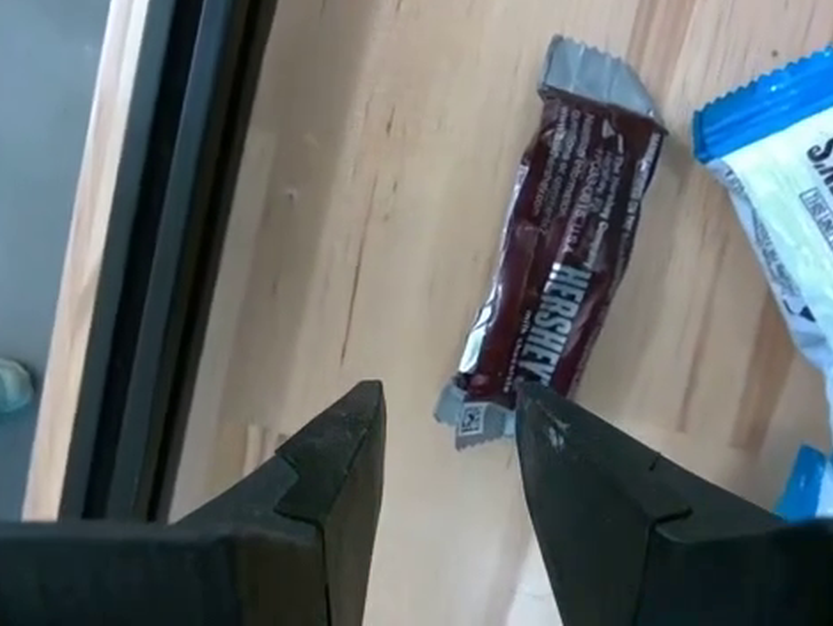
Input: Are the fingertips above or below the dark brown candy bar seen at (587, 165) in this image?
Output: Below.
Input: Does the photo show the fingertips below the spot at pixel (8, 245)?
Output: Yes.
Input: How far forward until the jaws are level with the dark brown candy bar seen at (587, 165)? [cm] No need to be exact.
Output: 3 centimetres.
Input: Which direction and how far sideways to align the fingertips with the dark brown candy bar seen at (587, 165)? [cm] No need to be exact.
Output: 3 centimetres to the right.
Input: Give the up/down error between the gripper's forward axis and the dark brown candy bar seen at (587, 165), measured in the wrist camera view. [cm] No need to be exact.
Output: 4 centimetres up.
